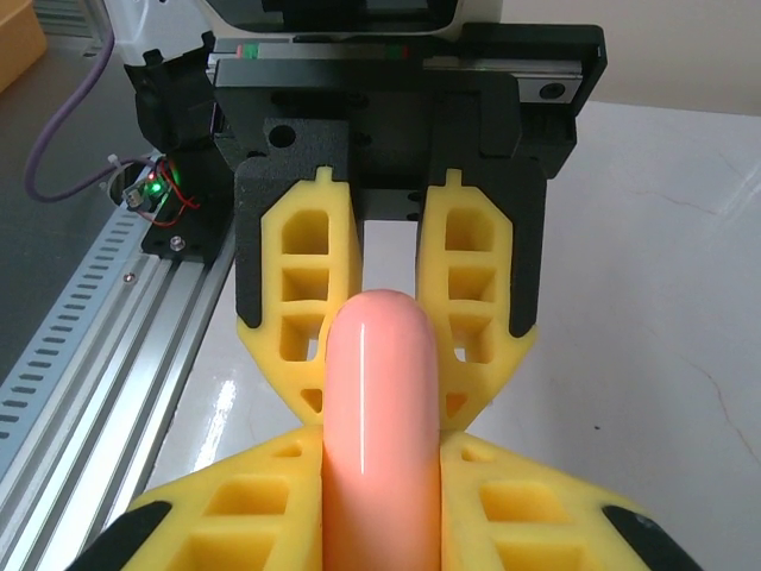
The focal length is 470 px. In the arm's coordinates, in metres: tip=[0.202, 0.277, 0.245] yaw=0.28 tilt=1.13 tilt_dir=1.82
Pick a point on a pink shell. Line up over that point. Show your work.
Pink shell: pixel (383, 393)
Going straight down, the gripper lands at: (384, 452)
Gap right in the image: about -0.001 m
Gap up in the image: about 0.002 m
Image right, in the arm's axes = (cos(yaw), sin(yaw)) = (cos(0.28), sin(0.28)) = (0.961, 0.276)
Image up, in the arm's axes = (-sin(yaw), cos(yaw)) = (-0.276, 0.961)
Move = gap right * image right + gap up * image up = -0.001 * (0.961, 0.276) + 0.002 * (-0.276, 0.961) = (-0.002, 0.002) m
New position = tip + move = (0.202, 0.277) + (-0.002, 0.002) = (0.200, 0.279) m
Length of the move = sqrt((-0.002)^2 + 0.002^2) = 0.003 m
Lined up before moving (within 0.02 m)? 0.003 < 0.02, so yes
